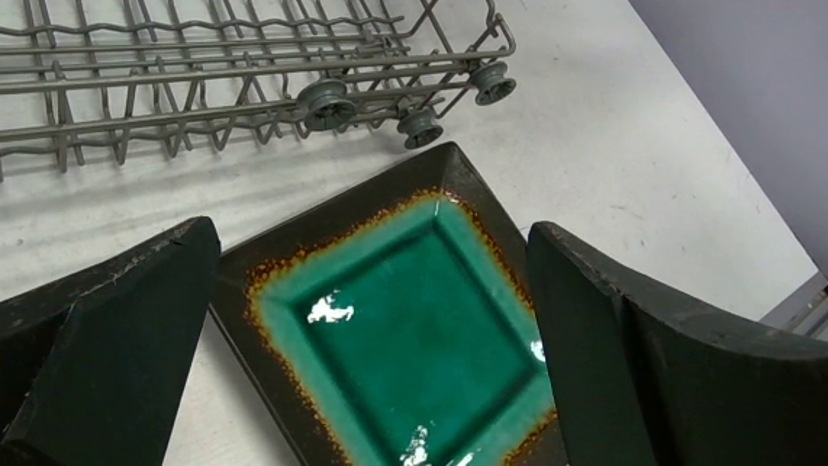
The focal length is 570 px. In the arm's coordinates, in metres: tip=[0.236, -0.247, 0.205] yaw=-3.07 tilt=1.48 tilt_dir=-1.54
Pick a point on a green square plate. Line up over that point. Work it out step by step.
Green square plate: pixel (376, 315)
Where the gripper would land: (214, 386)
Error right in the image ≈ 0.085 m
Error up in the image ≈ 0.047 m
Image right, in the arm's axes = (cos(yaw), sin(yaw)) = (cos(-3.07), sin(-3.07)) = (-0.997, -0.072)
Image up, in the arm's axes = (-sin(yaw), cos(yaw)) = (0.072, -0.997)
Move = error right × image right + error up × image up = 0.085 × (-0.997, -0.072) + 0.047 × (0.072, -0.997) = (-0.081, -0.053) m
Target = tip + move = (0.236, -0.247) + (-0.081, -0.053) = (0.155, -0.300) m
Length of the move = √((-0.081)² + (-0.053)²) = 0.097 m
Lined up before the move (within 0.02 m)? 0.097 ≥ 0.02, so no
